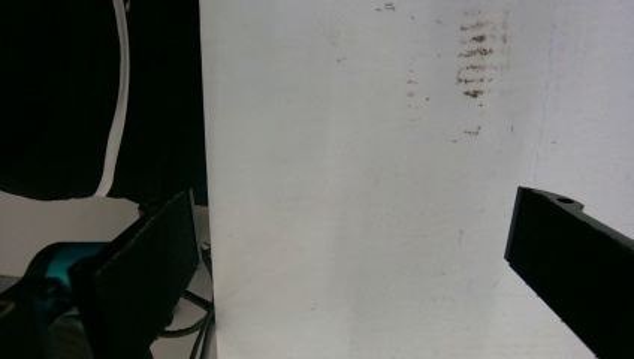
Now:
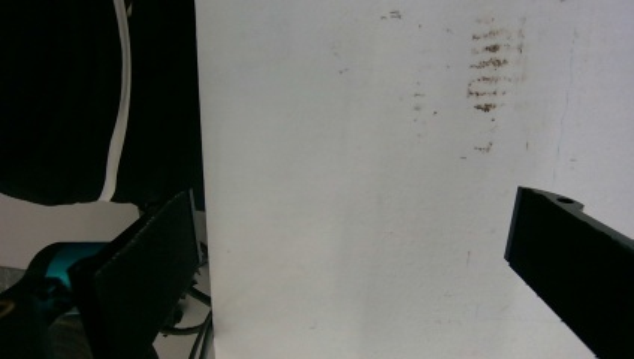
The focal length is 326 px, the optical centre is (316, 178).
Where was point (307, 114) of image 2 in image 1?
[307, 101]
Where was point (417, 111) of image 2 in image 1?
[411, 97]
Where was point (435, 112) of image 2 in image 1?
[428, 99]
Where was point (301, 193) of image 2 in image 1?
[301, 177]
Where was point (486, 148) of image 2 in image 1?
[475, 132]
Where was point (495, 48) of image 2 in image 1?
[482, 38]
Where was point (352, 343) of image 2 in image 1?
[351, 323]
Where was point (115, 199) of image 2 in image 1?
[112, 195]
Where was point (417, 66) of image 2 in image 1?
[410, 55]
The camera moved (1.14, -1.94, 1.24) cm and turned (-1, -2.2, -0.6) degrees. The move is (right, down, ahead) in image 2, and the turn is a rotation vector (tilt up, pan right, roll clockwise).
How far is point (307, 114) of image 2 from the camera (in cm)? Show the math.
In image 1: (307, 101)
Lens distortion: small
Corrected for the turn = (307, 101) rotated by (1, 2.2, 0.6) degrees = (320, 95)
Disparity in y = 95 - 114 = -19 px
Pixels from centre = 95 - 178 = -83 px
Depth = (focal length · move down - pixels from centre · move ahead) / disparity = (326 · (-1.94) - (-83) · 1.24) / (-19) = (-632.44 - (-102.92)) / (-19) = -529.52 / (-19) = 27.9 cm
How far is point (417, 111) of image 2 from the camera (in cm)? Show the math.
In image 1: (411, 97)
Lens distortion: small
Corrected for the turn = (411, 97) rotated by (1, 2.2, 0.6) degrees = (426, 91)
Disparity in y = 91 - 111 = -20 px
Pixels from centre = 91 - 178 = -87 px
Depth = (focal length · move down - pixels from centre · move ahead) / disparity = (326 · (-1.94) - (-87) · 1.24) / (-20) = (-632.44 - (-107.88)) / (-20) = -524.56 / (-20) = 26.2 cm
